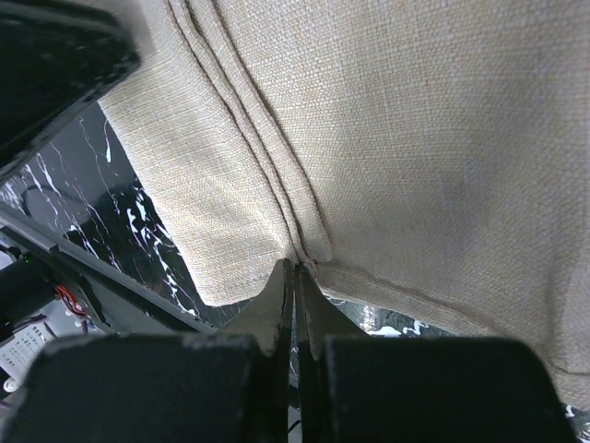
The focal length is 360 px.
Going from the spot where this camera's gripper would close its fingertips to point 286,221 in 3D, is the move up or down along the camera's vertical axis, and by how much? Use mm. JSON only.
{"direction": "up", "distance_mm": 21}

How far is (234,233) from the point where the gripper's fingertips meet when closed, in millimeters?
30

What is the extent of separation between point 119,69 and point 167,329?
251 millimetres

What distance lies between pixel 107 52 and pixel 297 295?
9.5 cm

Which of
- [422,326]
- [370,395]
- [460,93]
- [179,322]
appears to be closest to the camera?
[370,395]

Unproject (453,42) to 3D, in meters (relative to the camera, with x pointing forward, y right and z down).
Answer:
(0.074, 0.032, -0.038)

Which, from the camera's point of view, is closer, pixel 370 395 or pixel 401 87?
pixel 370 395

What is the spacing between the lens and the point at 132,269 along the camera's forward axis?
0.945 feet

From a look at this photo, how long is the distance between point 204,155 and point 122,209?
0.128 metres

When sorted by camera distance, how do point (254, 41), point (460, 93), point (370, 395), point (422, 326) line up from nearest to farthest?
point (370, 395)
point (460, 93)
point (254, 41)
point (422, 326)

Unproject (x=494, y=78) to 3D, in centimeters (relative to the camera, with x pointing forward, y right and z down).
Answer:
(7.3, 4.0, -3.0)

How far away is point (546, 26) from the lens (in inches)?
2.49

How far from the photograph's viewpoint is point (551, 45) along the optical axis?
0.210 feet

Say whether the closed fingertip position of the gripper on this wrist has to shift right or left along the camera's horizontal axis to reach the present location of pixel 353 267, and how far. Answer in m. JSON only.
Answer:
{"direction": "right", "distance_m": 0.022}

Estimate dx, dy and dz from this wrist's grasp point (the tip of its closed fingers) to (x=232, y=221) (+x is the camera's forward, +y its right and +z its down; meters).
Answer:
(0.002, -0.026, -0.021)

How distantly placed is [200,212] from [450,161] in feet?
0.336

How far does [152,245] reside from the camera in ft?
0.790

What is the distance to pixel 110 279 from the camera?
1.113 ft

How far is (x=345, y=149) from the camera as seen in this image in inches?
4.16

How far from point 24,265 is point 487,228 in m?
0.488

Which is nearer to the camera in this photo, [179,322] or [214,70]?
[214,70]

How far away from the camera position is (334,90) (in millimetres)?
97

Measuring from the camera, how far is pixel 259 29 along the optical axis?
99mm

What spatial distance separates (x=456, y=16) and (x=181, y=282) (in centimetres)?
22.4

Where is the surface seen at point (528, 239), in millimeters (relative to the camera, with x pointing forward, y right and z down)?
(87, 56, 3)

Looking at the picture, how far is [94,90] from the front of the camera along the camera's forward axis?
11.4 cm

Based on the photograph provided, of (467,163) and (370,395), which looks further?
(467,163)
